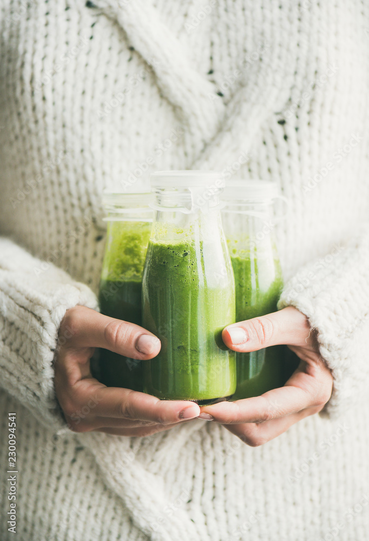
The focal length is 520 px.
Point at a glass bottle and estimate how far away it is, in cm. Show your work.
Location: (189, 291)
Opposite edges: (184, 171), (192, 400)
Apparent size = √((192 - 184)² + (400 - 171)²) = 229 px
Physical size ≈ 15.3 cm
Depth = focal length · physical size / apparent size = 520 · 15.3 / 229 = 34.7 cm
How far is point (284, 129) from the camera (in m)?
0.429
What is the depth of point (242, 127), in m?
0.431
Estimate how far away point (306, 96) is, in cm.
42.5
